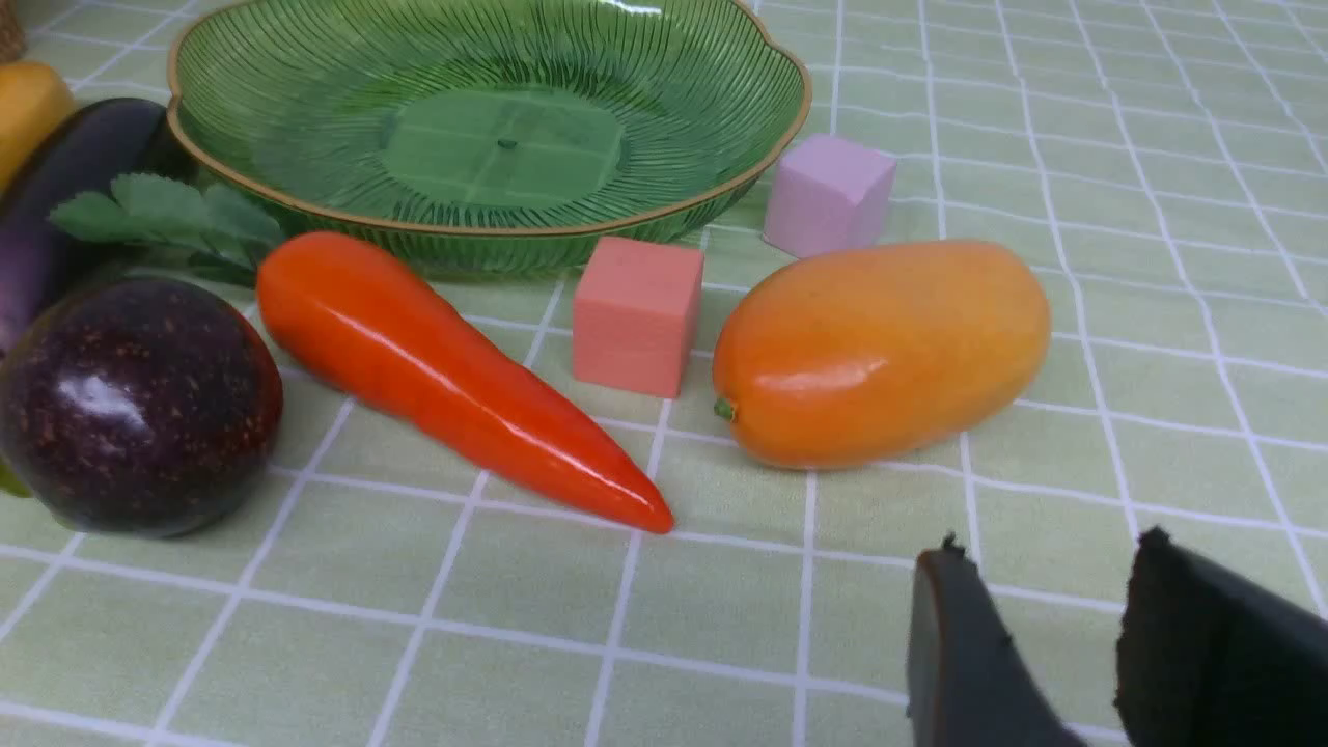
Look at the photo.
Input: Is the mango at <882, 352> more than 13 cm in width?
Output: no
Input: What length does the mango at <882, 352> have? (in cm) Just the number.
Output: 10.3
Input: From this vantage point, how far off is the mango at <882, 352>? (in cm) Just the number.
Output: 25.1
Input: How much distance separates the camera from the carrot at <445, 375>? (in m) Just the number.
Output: 0.262
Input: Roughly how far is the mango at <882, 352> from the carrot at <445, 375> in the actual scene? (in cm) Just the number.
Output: 12.0
